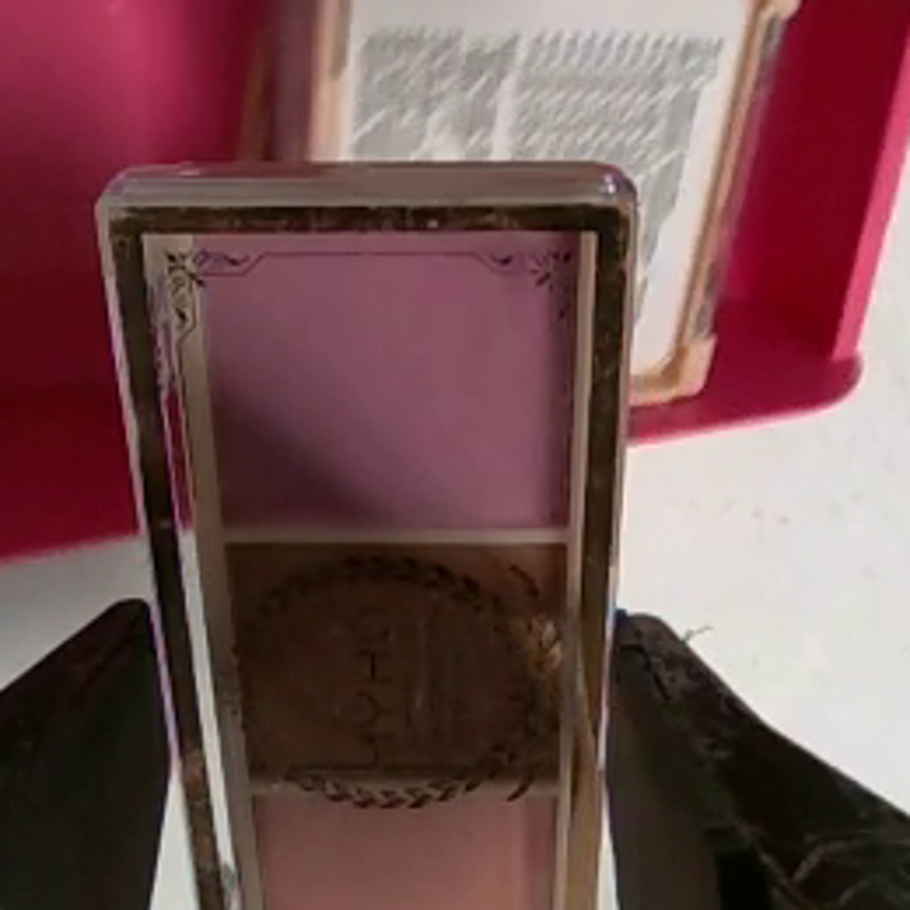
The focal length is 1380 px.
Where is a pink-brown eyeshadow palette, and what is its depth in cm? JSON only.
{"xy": [376, 351], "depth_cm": 12.5}
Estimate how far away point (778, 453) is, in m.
0.294
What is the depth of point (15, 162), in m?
0.194
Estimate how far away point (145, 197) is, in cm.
11.7
